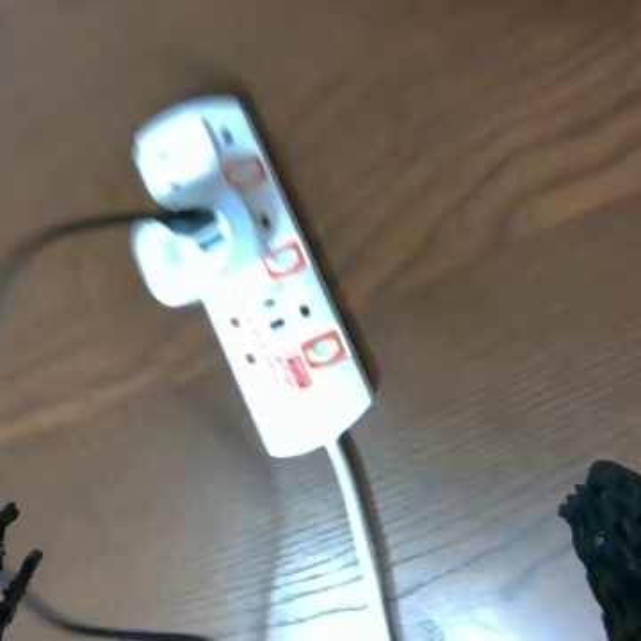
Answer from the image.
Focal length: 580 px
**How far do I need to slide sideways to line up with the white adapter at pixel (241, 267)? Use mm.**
14 mm to the left.

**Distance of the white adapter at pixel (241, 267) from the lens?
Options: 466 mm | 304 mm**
304 mm

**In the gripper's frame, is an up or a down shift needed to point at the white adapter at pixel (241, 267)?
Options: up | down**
down

